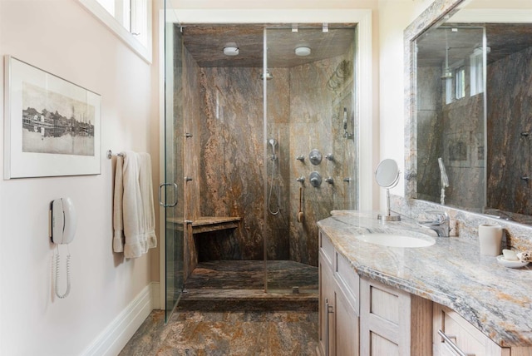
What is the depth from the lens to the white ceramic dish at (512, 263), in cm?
111.9
